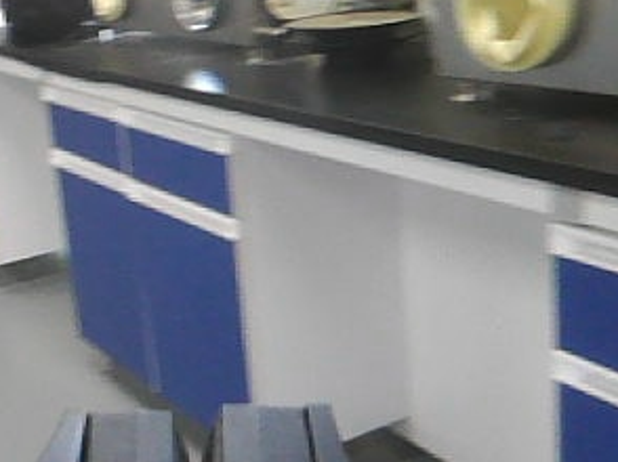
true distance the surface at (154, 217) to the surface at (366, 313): 425 millimetres.
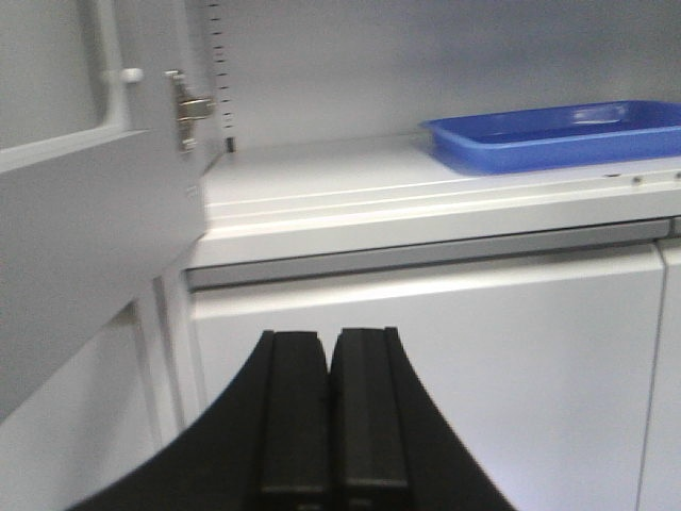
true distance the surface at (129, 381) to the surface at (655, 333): 458 millimetres.
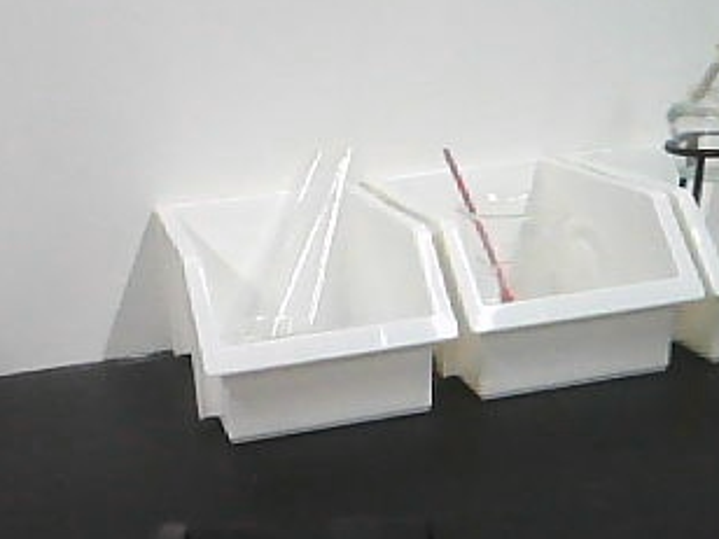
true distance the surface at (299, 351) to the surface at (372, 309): 133 millimetres.
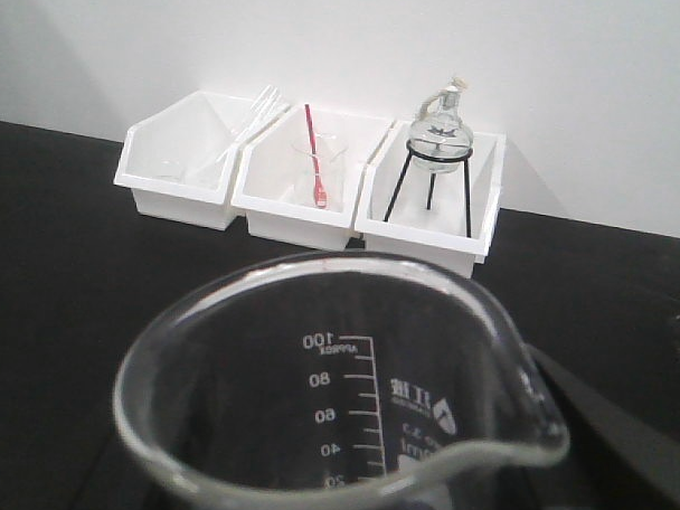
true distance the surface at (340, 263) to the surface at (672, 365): 560 millimetres.
